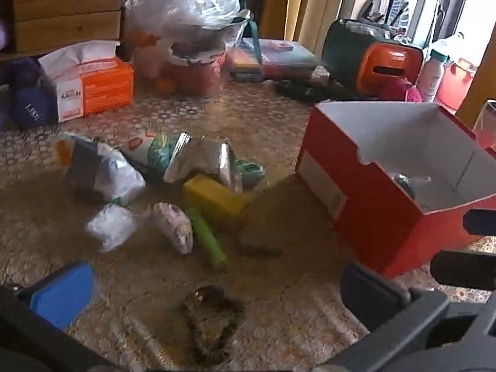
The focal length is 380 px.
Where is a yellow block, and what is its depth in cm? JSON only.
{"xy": [223, 206], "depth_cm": 41.3}
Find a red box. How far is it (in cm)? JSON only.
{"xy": [414, 151], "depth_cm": 61.4}
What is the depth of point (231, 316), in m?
0.34
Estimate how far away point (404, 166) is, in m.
0.59
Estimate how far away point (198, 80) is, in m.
0.65
